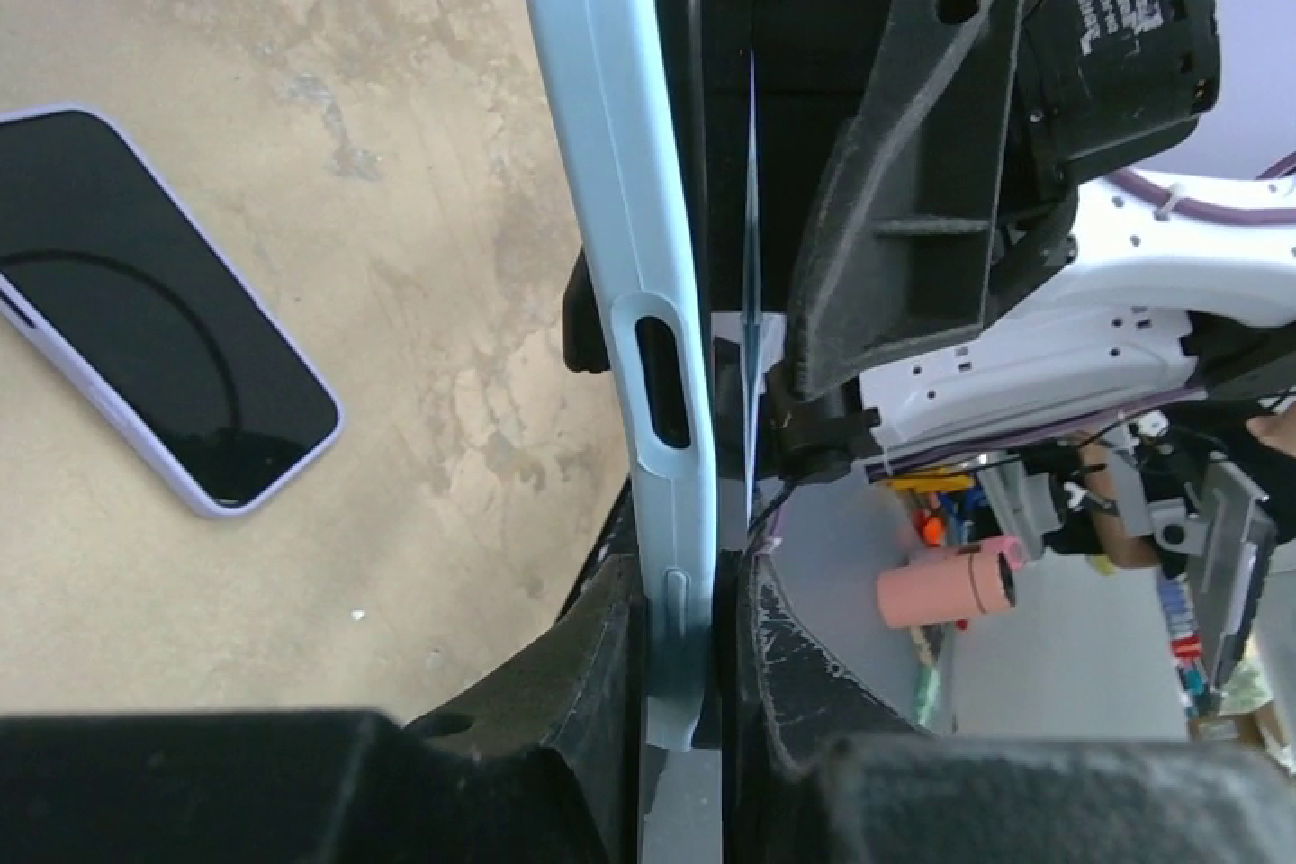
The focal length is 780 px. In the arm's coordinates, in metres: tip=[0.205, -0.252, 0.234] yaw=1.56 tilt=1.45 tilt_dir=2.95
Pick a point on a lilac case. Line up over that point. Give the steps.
Lilac case: at (53, 346)
Spot straight below the gripper: (144, 700)
Offset right in the picture ≈ -0.068 m
Offset up in the picture ≈ 0.101 m
Picture right, in the arm's axes = (cos(yaw), sin(yaw)) = (cos(1.56), sin(1.56)) = (0.011, 1.000)
Picture up, in the arm's axes = (-sin(yaw), cos(yaw)) = (-1.000, 0.011)
Move = offset right × picture right + offset up × picture up = -0.068 × (0.011, 1.000) + 0.101 × (-1.000, 0.011) = (-0.102, -0.067) m
New position = tip + move = (0.205, -0.252) + (-0.102, -0.067) = (0.103, -0.319) m
Length of the move = √((-0.102)² + (-0.067)²) = 0.122 m
Already lined up (within 0.02 m)? 0.122 ≥ 0.02, so no
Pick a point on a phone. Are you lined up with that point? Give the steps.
Phone: at (96, 261)
Spot straight below the gripper: (144, 700)
Offset right in the picture ≈ -0.069 m
Offset up in the picture ≈ 0.136 m
Picture right, in the arm's axes = (cos(yaw), sin(yaw)) = (cos(1.56), sin(1.56)) = (0.011, 1.000)
Picture up, in the arm's axes = (-sin(yaw), cos(yaw)) = (-1.000, 0.011)
Move = offset right × picture right + offset up × picture up = -0.069 × (0.011, 1.000) + 0.136 × (-1.000, 0.011) = (-0.137, -0.068) m
New position = tip + move = (0.205, -0.252) + (-0.137, -0.068) = (0.068, -0.320) m
Length of the move = √((-0.137)² + (-0.068)²) = 0.153 m
Lined up (within 0.02 m)? 0.153 ≥ 0.02, so no
